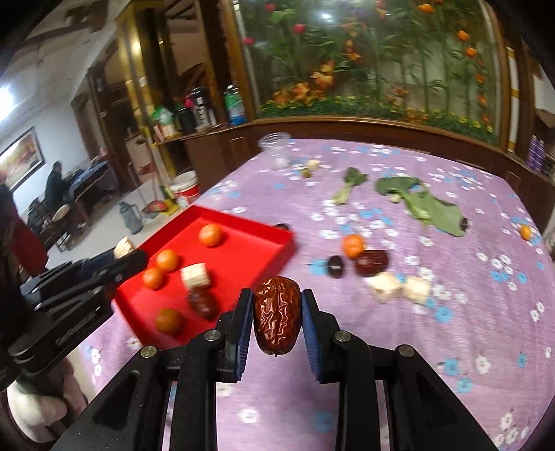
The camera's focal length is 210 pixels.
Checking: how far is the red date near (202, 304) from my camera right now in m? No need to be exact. 0.2 meters
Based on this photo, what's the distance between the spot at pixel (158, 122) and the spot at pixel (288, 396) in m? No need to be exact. 2.2 meters
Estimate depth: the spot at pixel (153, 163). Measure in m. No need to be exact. 2.0 meters
